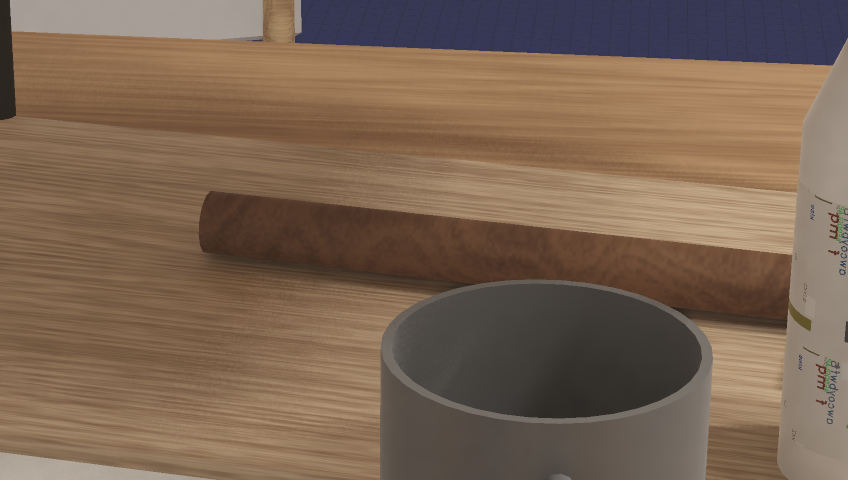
Which object has the greater depth, the spot at (80, 222) or the spot at (718, 400)? Return JSON.
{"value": "spot at (80, 222)"}
In terms of depth, which comes first from the camera: the spot at (185, 141) or the spot at (189, 337)? Return JSON.
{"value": "spot at (189, 337)"}
Find the distance between the spot at (392, 144) and the camera. In centimeters, please. Return JSON.
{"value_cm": 112.3}
Camera distance of the spot at (349, 59)? In centimeters, please. Return JSON.
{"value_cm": 122.9}
What distance separates the spot at (531, 81) from the camera? In centimeters, please. Return JSON.
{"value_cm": 120.3}
Kindly provide the distance between the spot at (392, 144) and the spot at (531, 81). In centimeters, please. Return JSON.
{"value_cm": 10.8}
